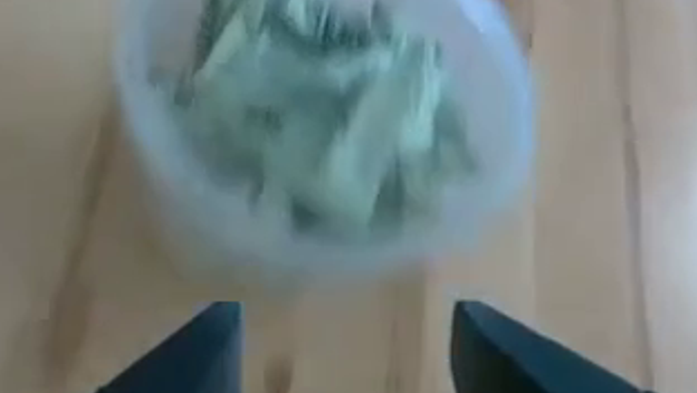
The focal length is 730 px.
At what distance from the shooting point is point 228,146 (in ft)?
0.535

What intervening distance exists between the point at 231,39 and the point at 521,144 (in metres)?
0.077

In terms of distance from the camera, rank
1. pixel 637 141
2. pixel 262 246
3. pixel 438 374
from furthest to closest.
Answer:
pixel 637 141
pixel 438 374
pixel 262 246

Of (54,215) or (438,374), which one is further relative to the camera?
(438,374)

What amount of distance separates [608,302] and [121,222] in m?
0.184

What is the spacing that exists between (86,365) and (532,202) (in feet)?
0.583

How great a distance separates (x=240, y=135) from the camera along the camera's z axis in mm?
165

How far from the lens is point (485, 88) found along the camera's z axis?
19.8cm

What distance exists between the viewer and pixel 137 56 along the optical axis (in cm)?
16.1

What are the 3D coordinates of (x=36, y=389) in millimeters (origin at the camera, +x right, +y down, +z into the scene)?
(-89, 55, 200)

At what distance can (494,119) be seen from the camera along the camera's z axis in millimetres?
193

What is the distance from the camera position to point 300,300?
0.788 feet

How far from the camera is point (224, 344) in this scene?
9.0 cm

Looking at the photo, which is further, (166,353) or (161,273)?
(161,273)

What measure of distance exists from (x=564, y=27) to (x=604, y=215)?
0.092 meters

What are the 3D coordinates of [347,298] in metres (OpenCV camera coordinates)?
(-0.001, 0.034, 0.247)

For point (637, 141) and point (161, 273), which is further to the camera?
point (637, 141)

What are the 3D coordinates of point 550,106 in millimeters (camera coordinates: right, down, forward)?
(85, -38, 317)

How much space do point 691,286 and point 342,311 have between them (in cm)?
15.3

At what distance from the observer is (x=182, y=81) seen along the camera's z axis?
170 mm

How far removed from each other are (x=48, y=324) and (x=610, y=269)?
0.686 feet

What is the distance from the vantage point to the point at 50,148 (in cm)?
23.0

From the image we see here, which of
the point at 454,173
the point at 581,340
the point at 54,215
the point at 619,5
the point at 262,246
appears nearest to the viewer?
the point at 262,246
